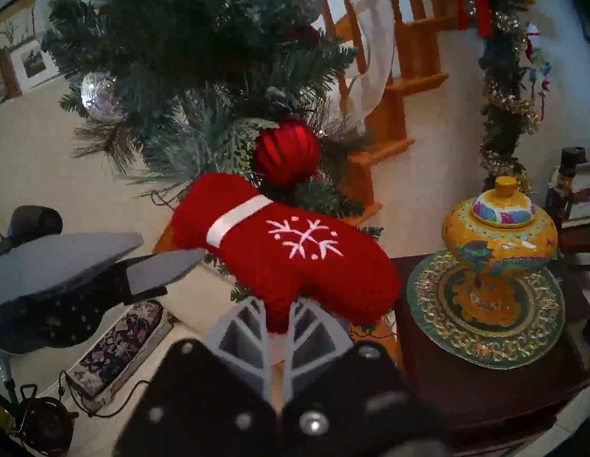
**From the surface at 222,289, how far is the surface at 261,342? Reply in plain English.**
I'd say 1430 millimeters.

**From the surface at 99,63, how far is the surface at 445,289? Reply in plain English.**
I'd say 560 millimeters.

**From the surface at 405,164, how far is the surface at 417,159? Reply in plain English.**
I'd say 54 millimeters.

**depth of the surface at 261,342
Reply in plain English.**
Roughly 80 millimeters.

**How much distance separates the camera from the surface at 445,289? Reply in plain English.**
About 422 millimeters.

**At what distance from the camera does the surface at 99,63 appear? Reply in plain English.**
196 millimeters or so.

